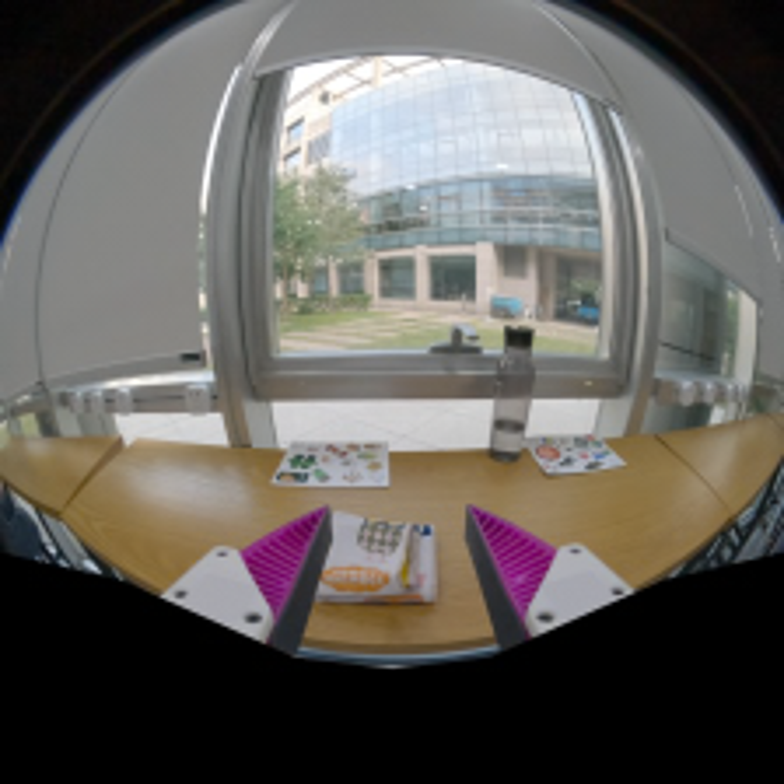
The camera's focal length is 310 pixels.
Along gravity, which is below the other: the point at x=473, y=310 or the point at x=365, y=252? the point at x=473, y=310
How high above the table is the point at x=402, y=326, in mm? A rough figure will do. 230 mm
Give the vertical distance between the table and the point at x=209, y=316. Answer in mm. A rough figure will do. 289 mm
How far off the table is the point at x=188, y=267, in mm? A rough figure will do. 399 mm
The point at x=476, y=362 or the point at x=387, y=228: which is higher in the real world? the point at x=387, y=228
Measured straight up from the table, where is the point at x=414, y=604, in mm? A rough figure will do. 0 mm
